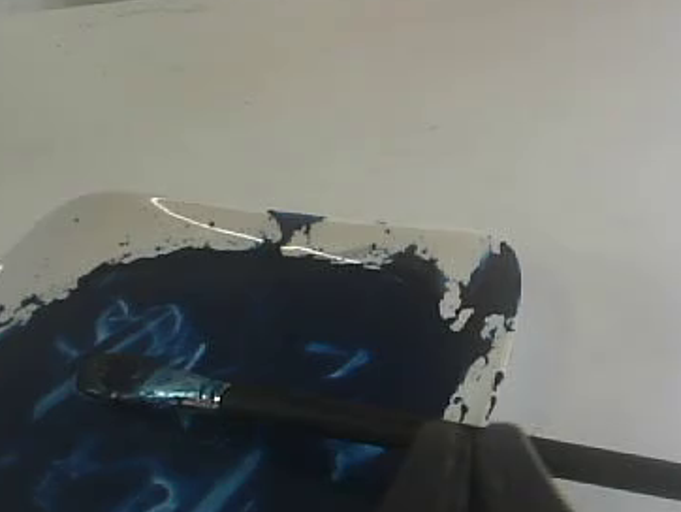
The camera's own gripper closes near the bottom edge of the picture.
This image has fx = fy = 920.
Question: Determine the left-right offset of the brush from the fingertips. In cm, please. A rough figure will do.
Answer: left 13

Question: How far is it, along the gripper's heading, from the fingertips to the brush in cm? A rough figure will do. Number only.
Answer: 22

